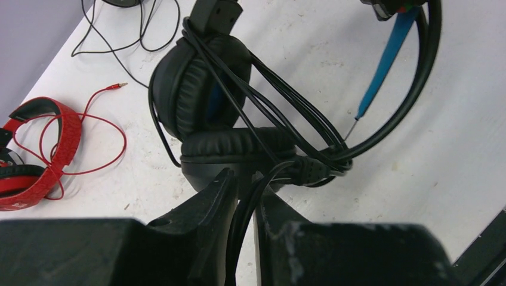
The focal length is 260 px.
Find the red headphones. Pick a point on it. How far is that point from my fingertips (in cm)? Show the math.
Where the fingertips would meet: pixel (242, 175), depth ≈ 14.9 cm
Red headphones: pixel (28, 181), depth ≈ 40.1 cm
Ahead = object depth - fingertip depth = 40.1 - 14.9 = 25.2 cm
Right of the fingertips ≈ -34.5 cm
Down from the fingertips ≈ 3.9 cm
Distance = √(ahead² + right² + down²) = √(25.2² + (-34.5)² + 3.9²) = 42.9 cm
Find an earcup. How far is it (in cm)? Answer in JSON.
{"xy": [196, 109], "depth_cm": 20.0}
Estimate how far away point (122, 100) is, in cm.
43.6
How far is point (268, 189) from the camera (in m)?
0.110
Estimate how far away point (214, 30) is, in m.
0.211
